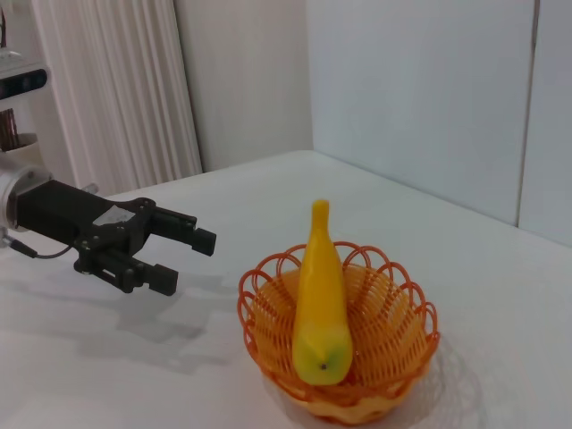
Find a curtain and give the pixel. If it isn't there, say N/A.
(117, 90)
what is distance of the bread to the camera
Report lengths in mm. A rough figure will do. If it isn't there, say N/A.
N/A
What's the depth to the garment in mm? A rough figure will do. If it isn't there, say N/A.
N/A
